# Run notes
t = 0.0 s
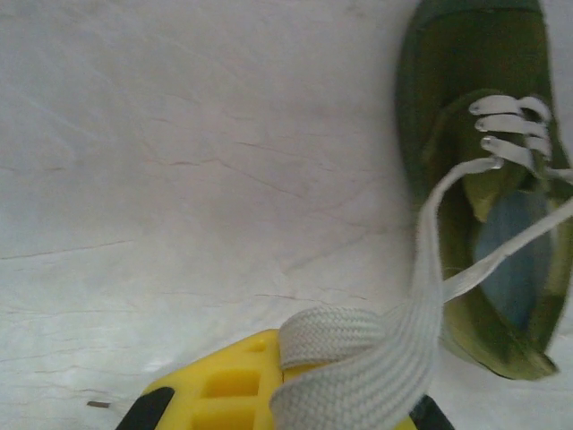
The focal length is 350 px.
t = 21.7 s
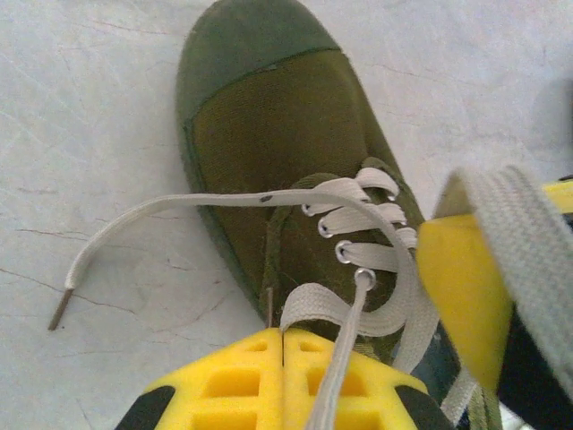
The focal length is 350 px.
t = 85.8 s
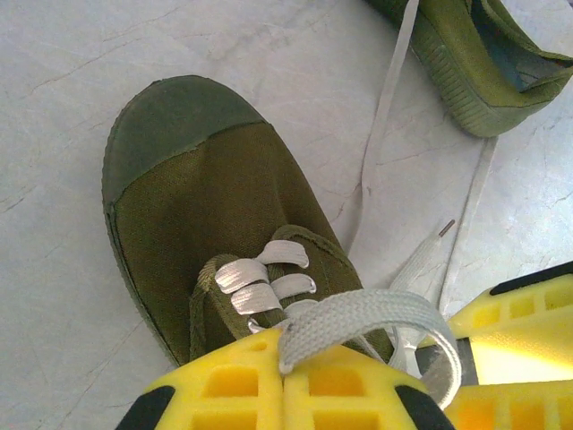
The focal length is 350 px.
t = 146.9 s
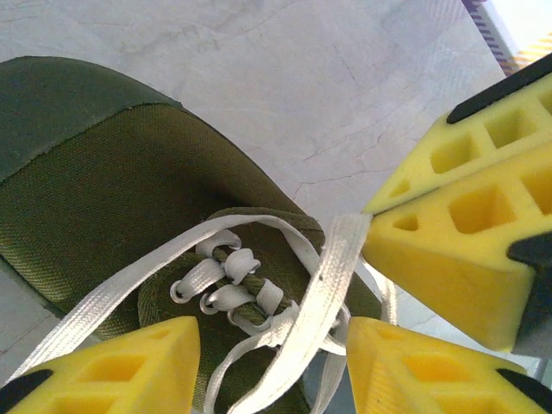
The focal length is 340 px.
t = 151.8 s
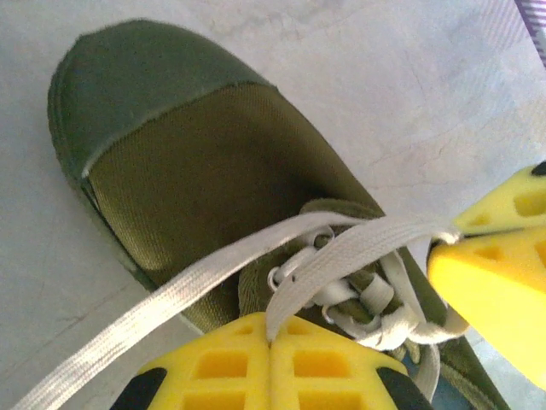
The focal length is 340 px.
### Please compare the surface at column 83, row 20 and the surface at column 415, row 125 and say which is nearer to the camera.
the surface at column 83, row 20

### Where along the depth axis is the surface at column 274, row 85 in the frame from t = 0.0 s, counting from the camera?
9.0in

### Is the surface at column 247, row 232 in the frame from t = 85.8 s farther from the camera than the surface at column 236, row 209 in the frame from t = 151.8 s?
yes

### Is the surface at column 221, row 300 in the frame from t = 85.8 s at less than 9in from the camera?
yes

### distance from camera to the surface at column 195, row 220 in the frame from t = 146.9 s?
5.4in

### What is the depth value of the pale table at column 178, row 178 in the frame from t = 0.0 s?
8.7in

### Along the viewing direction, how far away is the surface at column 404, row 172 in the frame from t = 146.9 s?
3.4in

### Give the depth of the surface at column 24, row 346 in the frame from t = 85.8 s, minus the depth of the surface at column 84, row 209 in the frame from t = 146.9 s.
1.3in

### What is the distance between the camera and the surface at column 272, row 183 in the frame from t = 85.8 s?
6.5in

